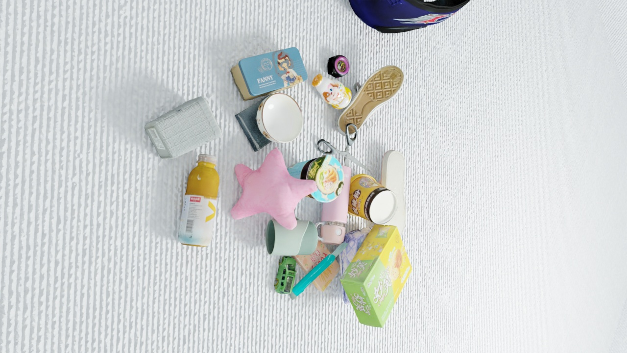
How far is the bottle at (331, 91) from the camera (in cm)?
115.6
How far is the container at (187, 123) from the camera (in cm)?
89.9
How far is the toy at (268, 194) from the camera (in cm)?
99.7
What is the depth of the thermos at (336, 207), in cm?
114.2
